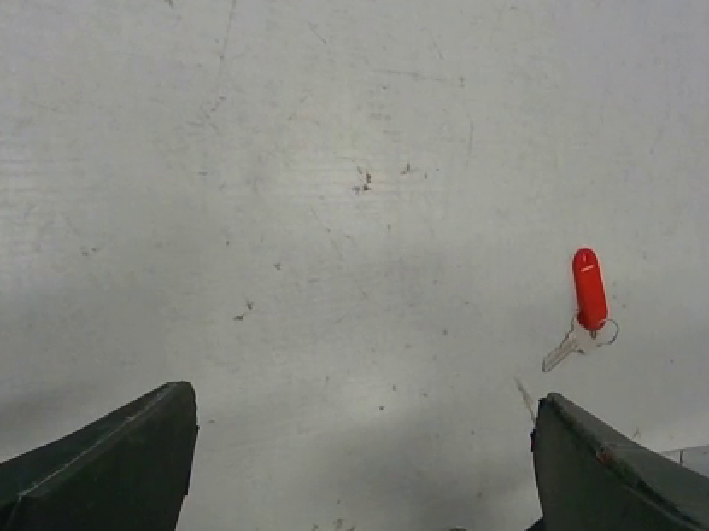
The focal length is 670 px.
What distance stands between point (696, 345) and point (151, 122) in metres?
0.404

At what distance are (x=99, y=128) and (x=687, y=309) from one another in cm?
40.2

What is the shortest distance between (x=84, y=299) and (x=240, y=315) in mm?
57

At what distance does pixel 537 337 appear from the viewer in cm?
36.4

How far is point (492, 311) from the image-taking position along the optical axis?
344 millimetres

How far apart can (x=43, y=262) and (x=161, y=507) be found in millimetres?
124

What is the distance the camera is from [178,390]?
142mm

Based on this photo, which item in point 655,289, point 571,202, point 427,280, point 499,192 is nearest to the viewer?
point 427,280

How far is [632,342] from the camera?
0.421 metres

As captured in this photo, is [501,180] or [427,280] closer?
[427,280]

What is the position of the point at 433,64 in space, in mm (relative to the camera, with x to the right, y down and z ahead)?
(37, -94, 323)

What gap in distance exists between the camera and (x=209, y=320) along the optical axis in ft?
0.832

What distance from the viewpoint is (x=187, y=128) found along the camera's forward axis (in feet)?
0.825

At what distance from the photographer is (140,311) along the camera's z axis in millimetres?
239

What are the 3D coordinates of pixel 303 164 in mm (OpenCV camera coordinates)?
(-20, -41, 280)

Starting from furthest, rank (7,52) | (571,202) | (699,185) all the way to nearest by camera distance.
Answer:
(699,185) → (571,202) → (7,52)

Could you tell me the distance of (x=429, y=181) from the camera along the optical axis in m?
0.320

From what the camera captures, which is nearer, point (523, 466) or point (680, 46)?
point (523, 466)

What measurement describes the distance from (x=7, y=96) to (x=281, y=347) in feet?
0.419

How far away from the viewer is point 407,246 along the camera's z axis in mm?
311

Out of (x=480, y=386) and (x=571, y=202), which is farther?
(x=571, y=202)

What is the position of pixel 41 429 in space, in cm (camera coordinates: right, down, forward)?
(-10.2, 5.4, 21.9)

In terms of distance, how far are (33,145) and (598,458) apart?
0.197m
